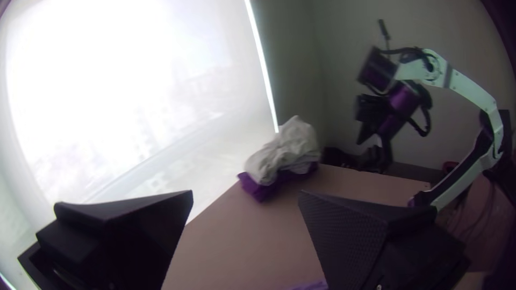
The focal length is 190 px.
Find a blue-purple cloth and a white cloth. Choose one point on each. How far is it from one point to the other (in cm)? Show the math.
Blue-purple cloth: at (260, 191), depth ≈ 61.1 cm
White cloth: at (289, 153), depth ≈ 60.0 cm
Gap in the image plane ≈ 16.0 cm
Depth gap = 61.1 - 60.0 = 1.1 cm
Straight-line distance = sqrt(gap in the image plane^2 + depth gap^2) = sqrt(16.0^2 + 1.1^2) = 16.0 cm
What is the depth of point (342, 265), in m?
0.060
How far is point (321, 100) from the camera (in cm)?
168.7
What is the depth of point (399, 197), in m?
0.434
